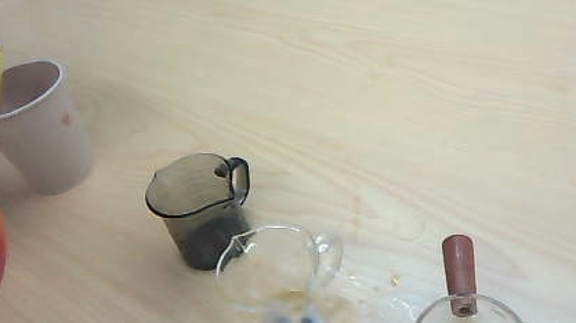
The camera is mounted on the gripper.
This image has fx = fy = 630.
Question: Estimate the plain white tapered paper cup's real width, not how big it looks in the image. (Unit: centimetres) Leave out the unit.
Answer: 6.7

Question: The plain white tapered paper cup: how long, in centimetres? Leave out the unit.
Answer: 10.0

